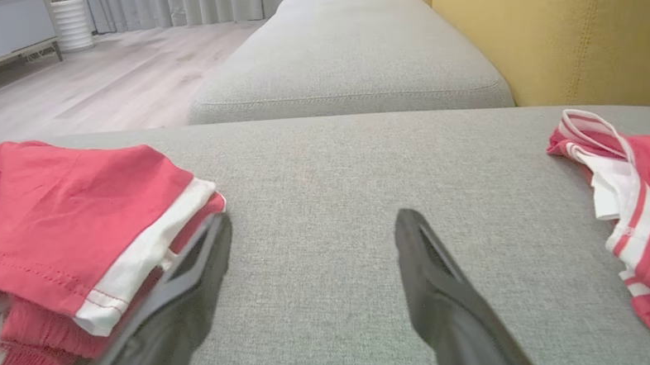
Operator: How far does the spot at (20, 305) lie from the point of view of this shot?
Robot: about 6.5 in
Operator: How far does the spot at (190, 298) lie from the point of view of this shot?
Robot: about 3.1 in
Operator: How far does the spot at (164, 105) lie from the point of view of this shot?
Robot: about 69.7 in
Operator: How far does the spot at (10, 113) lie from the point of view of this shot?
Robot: about 74.2 in
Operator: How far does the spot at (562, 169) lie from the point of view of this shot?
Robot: about 12.5 in
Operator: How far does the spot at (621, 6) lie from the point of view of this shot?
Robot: about 20.3 in
